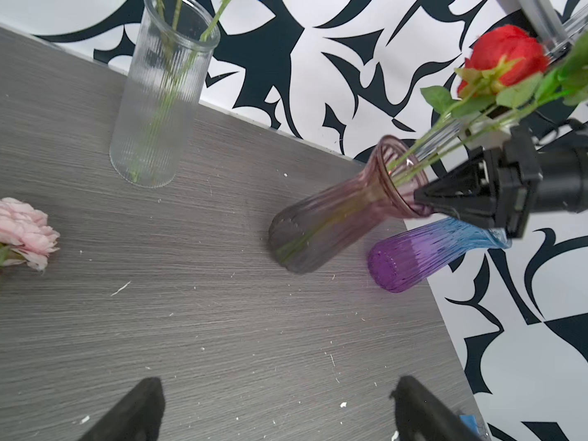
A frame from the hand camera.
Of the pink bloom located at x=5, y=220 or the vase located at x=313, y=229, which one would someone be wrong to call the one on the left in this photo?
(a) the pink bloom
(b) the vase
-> b
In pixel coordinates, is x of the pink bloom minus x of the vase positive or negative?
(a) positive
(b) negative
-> b
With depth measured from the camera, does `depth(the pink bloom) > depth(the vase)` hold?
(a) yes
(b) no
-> b
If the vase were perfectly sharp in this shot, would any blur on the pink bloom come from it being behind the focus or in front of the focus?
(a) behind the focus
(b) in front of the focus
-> b
